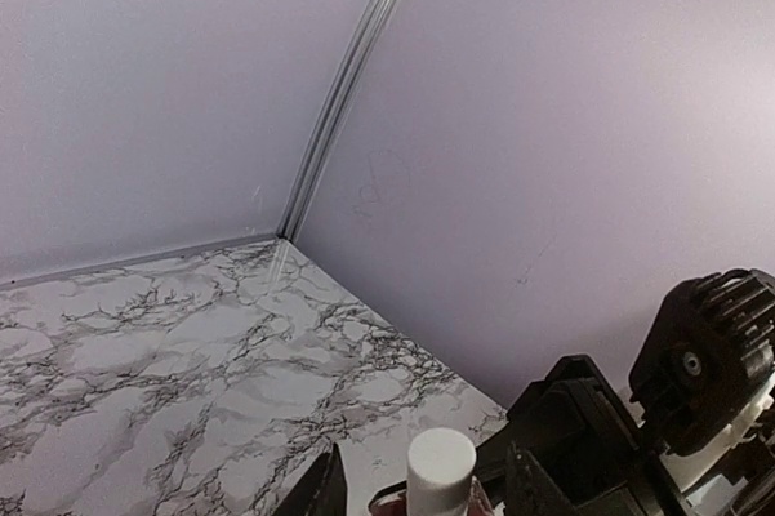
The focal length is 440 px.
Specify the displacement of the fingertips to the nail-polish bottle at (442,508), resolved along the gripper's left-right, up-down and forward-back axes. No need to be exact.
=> In the tool frame, the nail-polish bottle at (442,508) is offset from the fingertips by 0 cm to the right, 1 cm down and 0 cm back.
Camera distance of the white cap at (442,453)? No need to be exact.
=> From the lens, the white cap at (442,453) is about 9 cm away.
